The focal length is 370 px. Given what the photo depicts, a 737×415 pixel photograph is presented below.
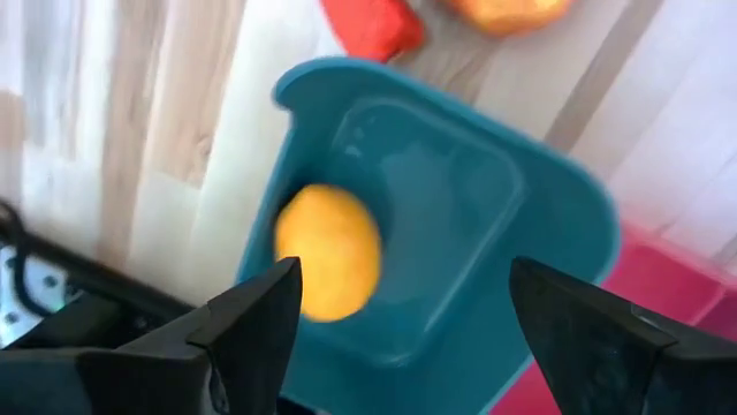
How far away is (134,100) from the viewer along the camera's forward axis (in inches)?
9.23

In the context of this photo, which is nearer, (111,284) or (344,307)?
(344,307)

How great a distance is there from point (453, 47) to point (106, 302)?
0.918 feet

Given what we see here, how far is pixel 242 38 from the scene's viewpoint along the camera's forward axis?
210 mm

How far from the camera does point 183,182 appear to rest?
0.25 meters

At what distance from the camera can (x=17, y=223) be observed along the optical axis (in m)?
0.29

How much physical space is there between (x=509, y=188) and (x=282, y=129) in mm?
139

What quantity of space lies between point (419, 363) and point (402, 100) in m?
0.18

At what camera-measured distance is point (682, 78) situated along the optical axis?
0.600 ft

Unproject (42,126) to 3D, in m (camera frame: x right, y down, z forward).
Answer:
(-0.226, -0.058, 0.252)

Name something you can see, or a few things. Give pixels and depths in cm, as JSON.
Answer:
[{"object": "orange-yellow fruit", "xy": [327, 253], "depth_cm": 18.7}, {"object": "teal bin", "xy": [554, 219], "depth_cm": 18.0}]

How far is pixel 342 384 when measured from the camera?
0.26 metres

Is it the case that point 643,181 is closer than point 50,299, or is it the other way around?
point 643,181

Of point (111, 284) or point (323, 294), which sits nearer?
point (323, 294)

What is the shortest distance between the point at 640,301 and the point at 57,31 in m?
0.40

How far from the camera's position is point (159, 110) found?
0.23 m

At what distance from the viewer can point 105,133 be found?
0.25m

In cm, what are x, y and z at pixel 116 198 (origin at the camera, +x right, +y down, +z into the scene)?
(-18.3, -0.9, 26.5)
